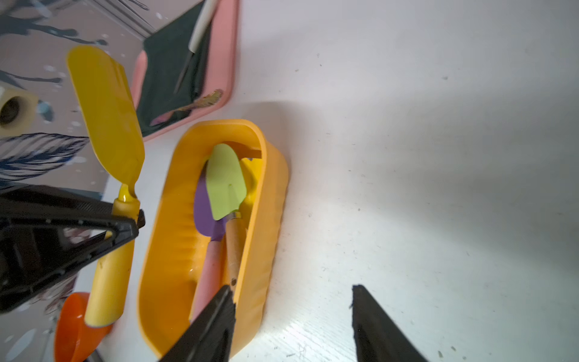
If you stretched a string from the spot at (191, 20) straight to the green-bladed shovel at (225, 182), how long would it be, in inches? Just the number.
15.7

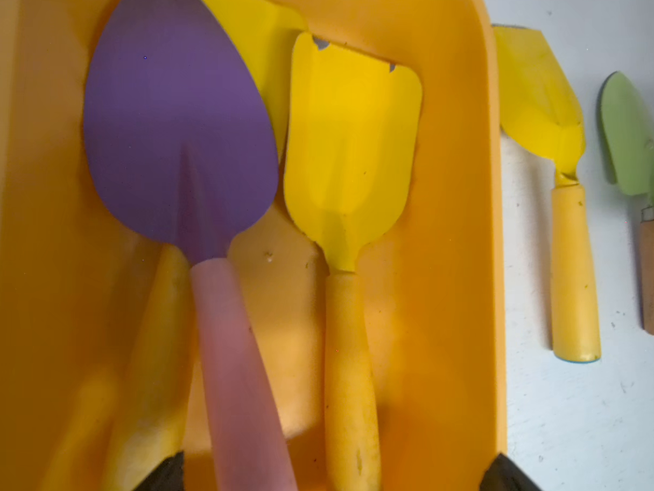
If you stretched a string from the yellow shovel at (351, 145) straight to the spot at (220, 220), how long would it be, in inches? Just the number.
2.8

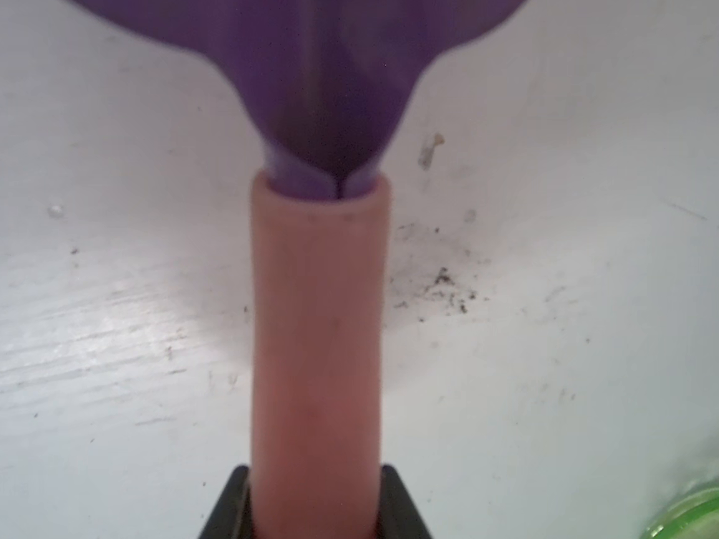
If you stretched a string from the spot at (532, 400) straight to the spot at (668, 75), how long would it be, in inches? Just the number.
3.8

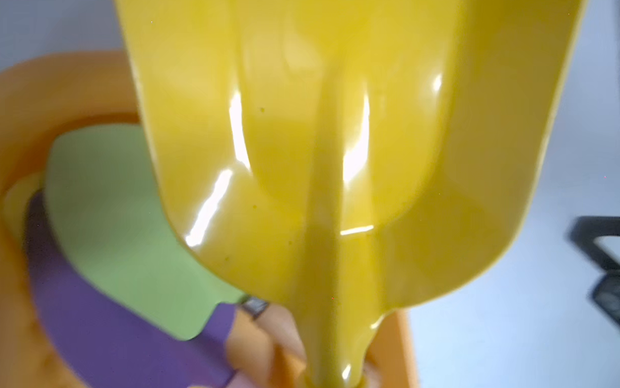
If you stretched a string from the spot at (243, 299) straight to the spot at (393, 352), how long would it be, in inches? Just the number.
3.3

